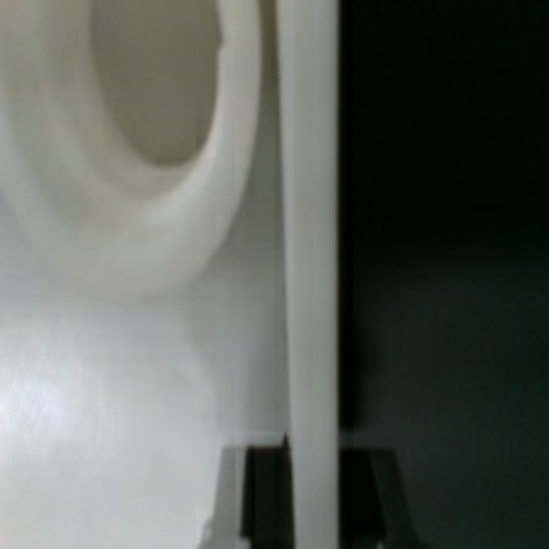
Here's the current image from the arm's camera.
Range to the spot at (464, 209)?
8.5 centimetres
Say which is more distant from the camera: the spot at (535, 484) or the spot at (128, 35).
the spot at (535, 484)
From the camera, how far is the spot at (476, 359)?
9.3 centimetres
